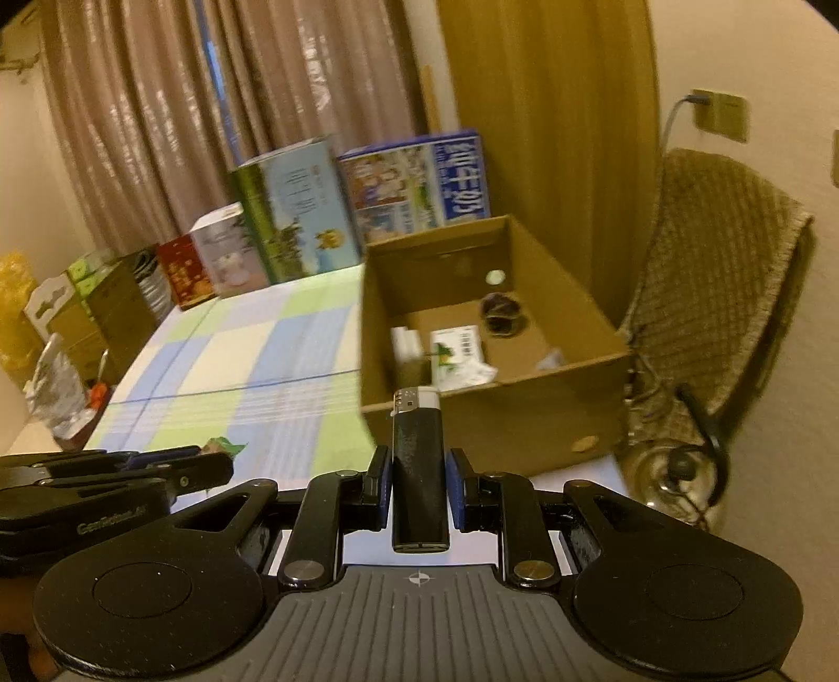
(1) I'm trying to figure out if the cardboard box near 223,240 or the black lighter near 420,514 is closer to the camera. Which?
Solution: the black lighter
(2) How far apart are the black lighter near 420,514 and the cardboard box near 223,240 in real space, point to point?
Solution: ~80.8 centimeters
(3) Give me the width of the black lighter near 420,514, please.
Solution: ~1.6 centimeters
